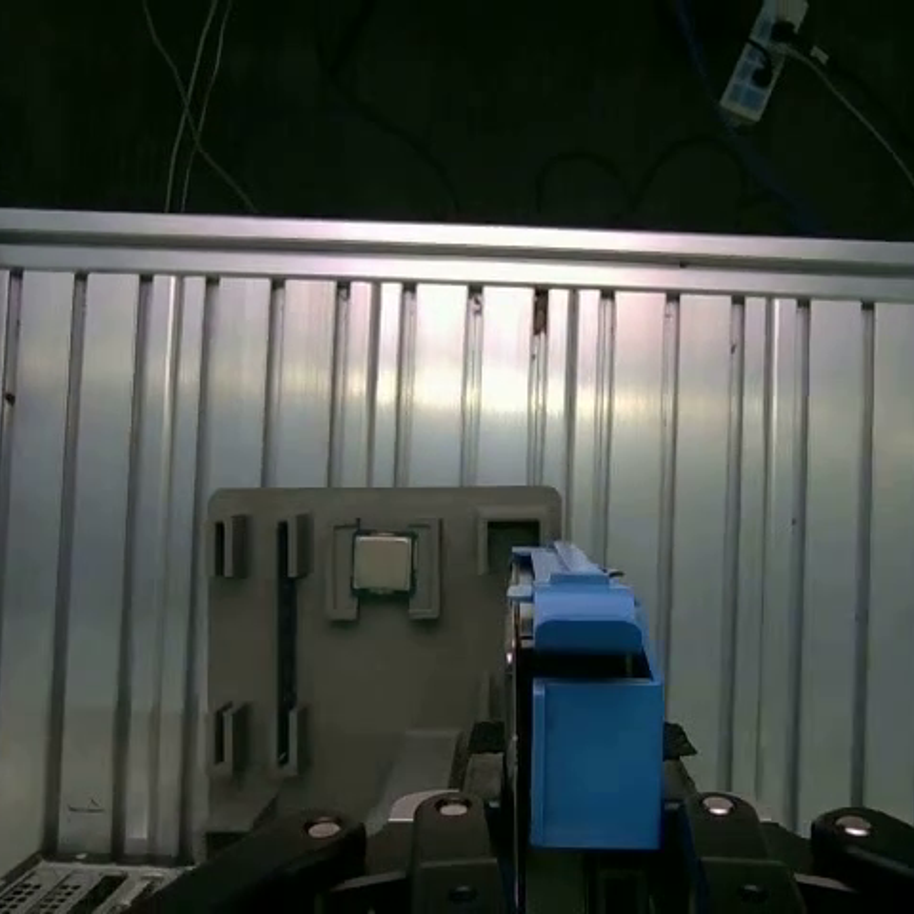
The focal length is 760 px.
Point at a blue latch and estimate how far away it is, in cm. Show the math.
Position in the image: (596, 718)
Edge pixels: (531, 702), (660, 691)
Span in the image = sqrt((660 - 531)^2 + (702 - 691)^2) = 129 px
Physical span ≈ 2.0 cm
Depth = focal length * physical span / span in the image = 760 * 2.0 / 129 = 11.8 cm
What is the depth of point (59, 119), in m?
1.318
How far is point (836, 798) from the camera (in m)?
0.449
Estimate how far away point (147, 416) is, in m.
0.454
